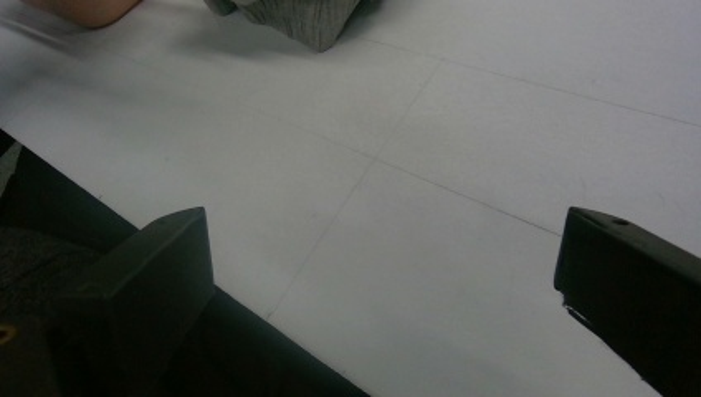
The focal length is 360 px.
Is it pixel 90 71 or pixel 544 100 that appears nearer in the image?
pixel 544 100

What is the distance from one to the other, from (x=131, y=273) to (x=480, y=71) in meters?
0.234

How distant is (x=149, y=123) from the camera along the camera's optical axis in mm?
271

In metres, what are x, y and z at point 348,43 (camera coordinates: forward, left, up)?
(0.272, 0.001, 0.117)

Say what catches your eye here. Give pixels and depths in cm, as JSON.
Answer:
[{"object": "garment", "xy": [301, 20], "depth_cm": 26.5}]

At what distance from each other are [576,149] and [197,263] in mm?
202

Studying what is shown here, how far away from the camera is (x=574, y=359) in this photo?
0.152 m

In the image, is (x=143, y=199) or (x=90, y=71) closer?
(x=143, y=199)

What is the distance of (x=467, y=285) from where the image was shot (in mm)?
175

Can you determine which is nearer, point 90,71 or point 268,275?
point 268,275

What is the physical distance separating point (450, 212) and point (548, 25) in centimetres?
15.8

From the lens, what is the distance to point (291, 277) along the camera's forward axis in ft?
0.635

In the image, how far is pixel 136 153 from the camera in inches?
10.19

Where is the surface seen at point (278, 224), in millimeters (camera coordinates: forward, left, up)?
(210, 42, -15)

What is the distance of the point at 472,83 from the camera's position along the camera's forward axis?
0.233m

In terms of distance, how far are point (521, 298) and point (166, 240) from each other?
0.510 ft

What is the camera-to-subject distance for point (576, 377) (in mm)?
149

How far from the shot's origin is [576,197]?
0.185m
